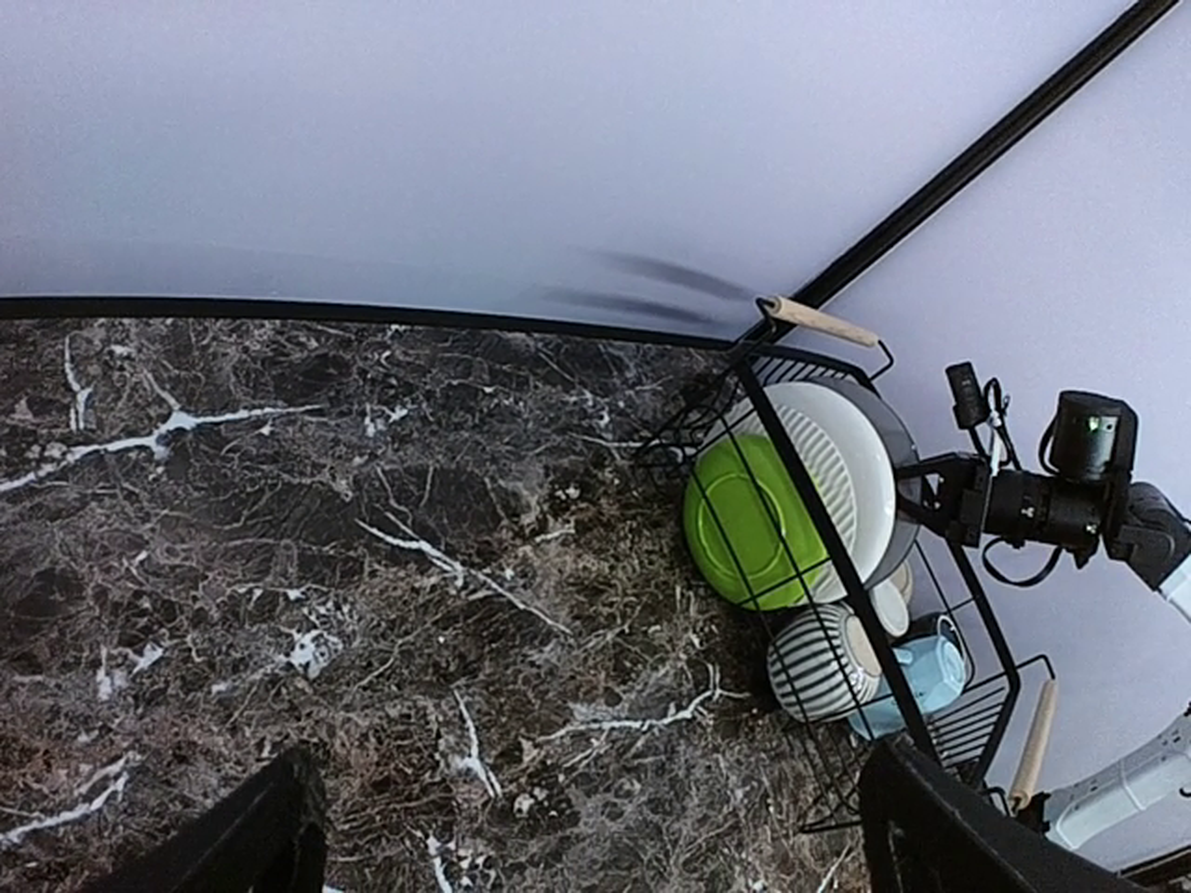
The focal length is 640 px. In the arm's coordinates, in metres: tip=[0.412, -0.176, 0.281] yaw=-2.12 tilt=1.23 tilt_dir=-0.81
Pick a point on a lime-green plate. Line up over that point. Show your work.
Lime-green plate: pixel (758, 581)
Where the gripper would land: (273, 842)
Gap right in the image ≈ 0.318 m
Gap up in the image ≈ 0.233 m
Image right, in the arm's axes = (cos(yaw), sin(yaw)) = (cos(-2.12), sin(-2.12)) = (-0.522, -0.853)
Image up, in the arm's axes = (-sin(yaw), cos(yaw)) = (0.853, -0.522)
Move = gap right × image right + gap up × image up = 0.318 × (-0.522, -0.853) + 0.233 × (0.853, -0.522) = (0.033, -0.393) m
Target = tip + move = (0.412, -0.176) + (0.033, -0.393) = (0.445, -0.569) m
Distance to move = √(0.033² + (-0.393)²) = 0.394 m
Lined up before moving (within 0.02 m)? 0.394 ≥ 0.02, so no
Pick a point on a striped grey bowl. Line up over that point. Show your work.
Striped grey bowl: pixel (821, 652)
Where the gripper would land: (273, 842)
Gap right in the image ≈ 0.364 m
Gap up in the image ≈ 0.171 m
Image right, in the arm's axes = (cos(yaw), sin(yaw)) = (cos(-2.12), sin(-2.12)) = (-0.522, -0.853)
Image up, in the arm's axes = (-sin(yaw), cos(yaw)) = (0.853, -0.522)
Move = gap right × image right + gap up × image up = 0.364 × (-0.522, -0.853) + 0.171 × (0.853, -0.522) = (-0.044, -0.400) m
Target = tip + move = (0.412, -0.176) + (-0.044, -0.400) = (0.368, -0.576) m
Distance to move = √((-0.044)² + (-0.400)²) = 0.402 m
Lined up before moving (within 0.02 m)? 0.402 ≥ 0.02, so no
